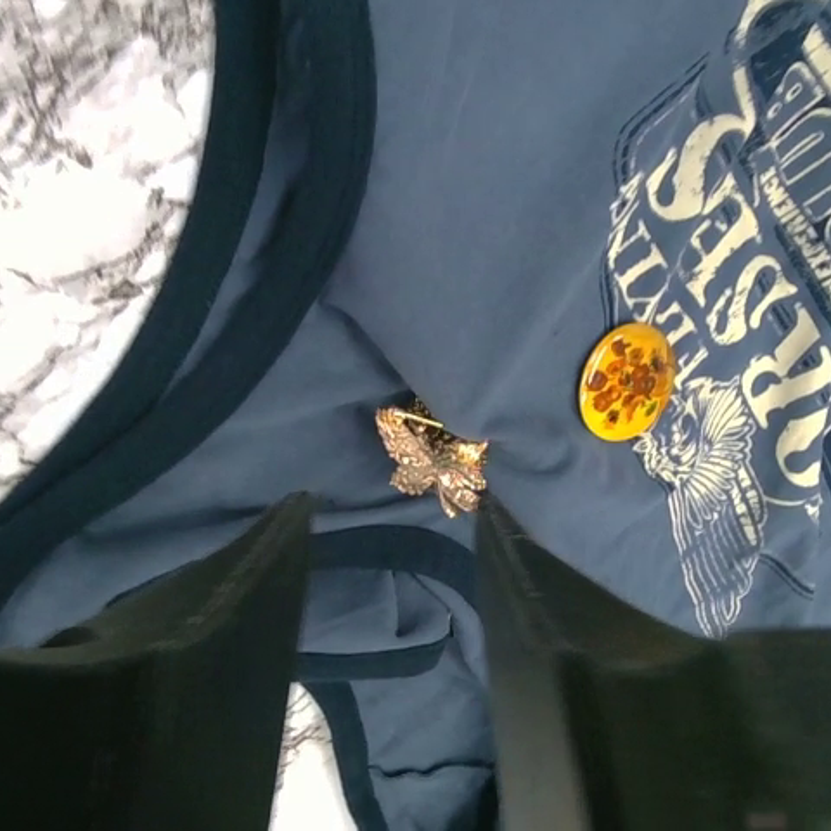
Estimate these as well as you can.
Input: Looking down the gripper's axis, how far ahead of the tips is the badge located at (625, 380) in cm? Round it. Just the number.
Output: 9
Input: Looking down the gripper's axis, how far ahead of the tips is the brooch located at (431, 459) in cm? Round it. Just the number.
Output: 4
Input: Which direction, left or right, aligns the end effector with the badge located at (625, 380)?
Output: right
